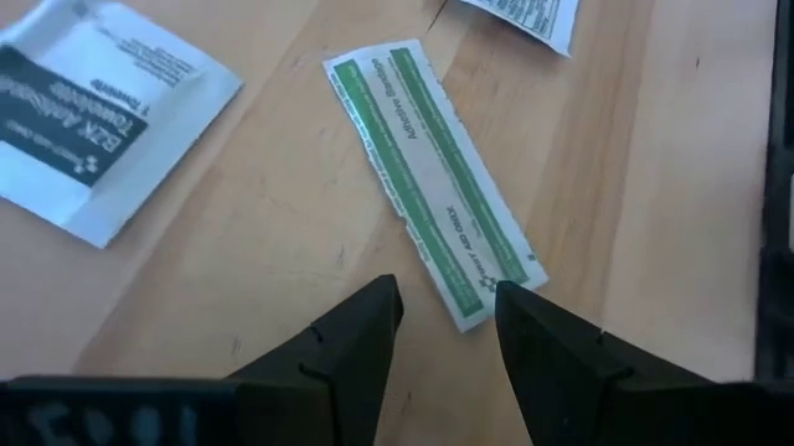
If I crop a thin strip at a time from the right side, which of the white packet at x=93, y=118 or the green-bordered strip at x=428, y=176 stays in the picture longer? the white packet
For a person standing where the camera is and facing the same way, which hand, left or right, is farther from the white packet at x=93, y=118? right
